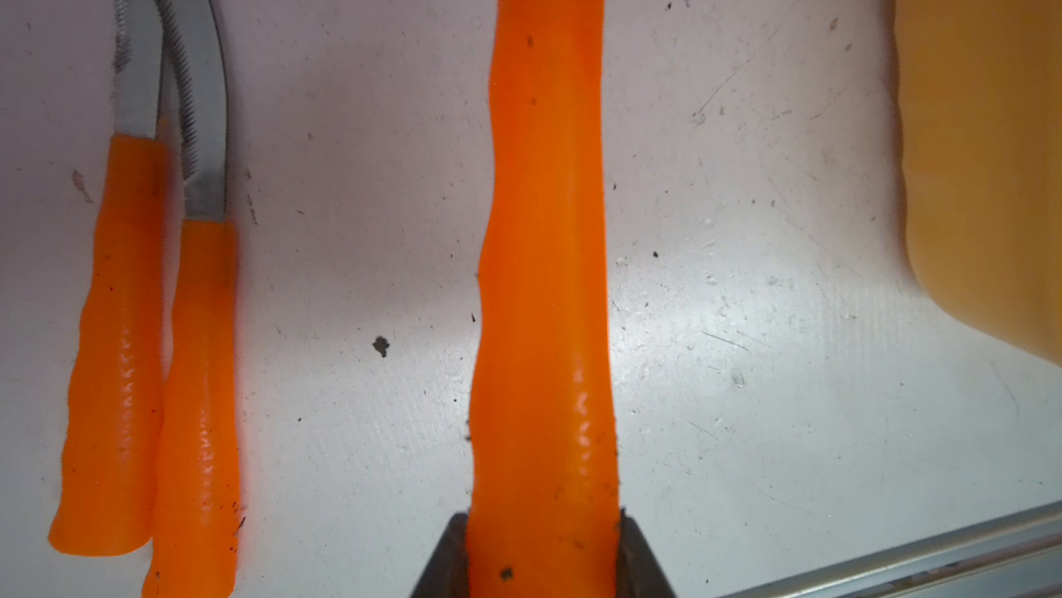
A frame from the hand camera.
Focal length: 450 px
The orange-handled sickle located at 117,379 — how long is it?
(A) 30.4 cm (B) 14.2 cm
B
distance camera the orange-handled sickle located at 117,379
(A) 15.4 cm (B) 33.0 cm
A
